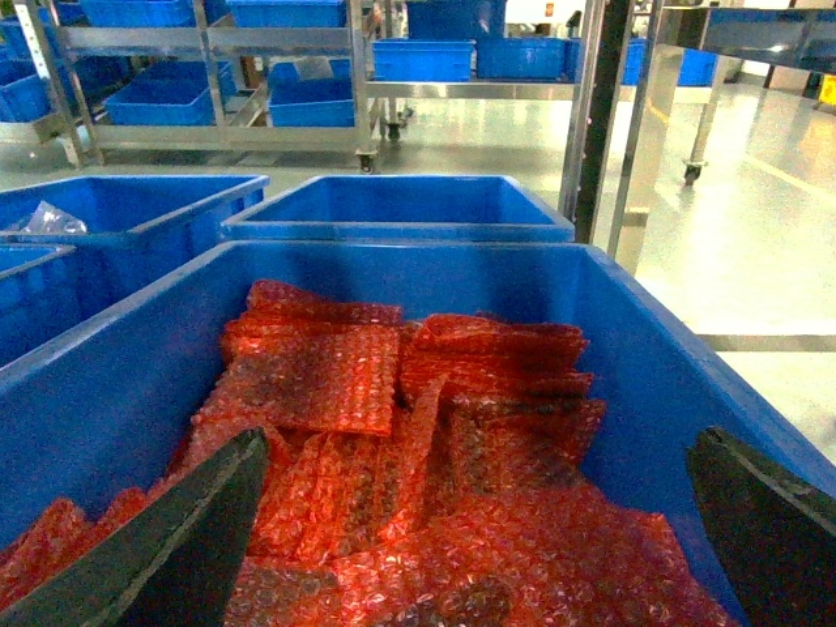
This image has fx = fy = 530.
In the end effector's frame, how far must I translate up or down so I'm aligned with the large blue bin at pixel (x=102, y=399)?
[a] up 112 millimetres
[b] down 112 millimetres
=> [b]
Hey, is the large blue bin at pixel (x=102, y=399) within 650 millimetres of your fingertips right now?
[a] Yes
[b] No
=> [a]
